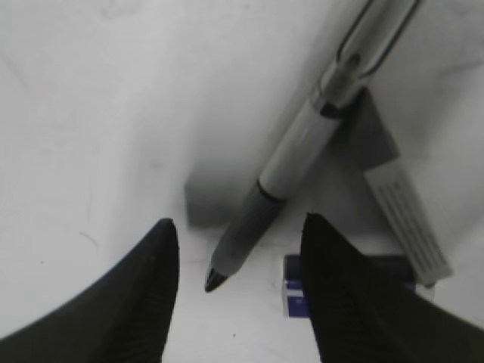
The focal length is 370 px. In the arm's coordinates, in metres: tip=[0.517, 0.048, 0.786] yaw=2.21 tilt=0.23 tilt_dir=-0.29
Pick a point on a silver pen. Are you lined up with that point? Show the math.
Silver pen: at (302, 144)
Going straight down, the gripper lands at: (242, 232)
Offset right in the picture ≈ 0.017 m
Offset up in the picture ≈ 0.035 m
Picture right, in the arm's axes = (cos(yaw), sin(yaw)) = (cos(2.21), sin(2.21)) = (-0.597, 0.803)
Picture up, in the arm's axes = (-sin(yaw), cos(yaw)) = (-0.803, -0.597)
Move = offset right * picture right + offset up * picture up = 0.017 * (-0.597, 0.803) + 0.035 * (-0.803, -0.597) = (-0.038, -0.007) m
Target = tip + move = (0.517, 0.048) + (-0.038, -0.007) = (0.479, 0.041) m
Length of the move = sqrt((-0.038)^2 + (-0.007)^2) = 0.039 m
Lined up (within 0.02 m)? 0.039 >= 0.02, so no
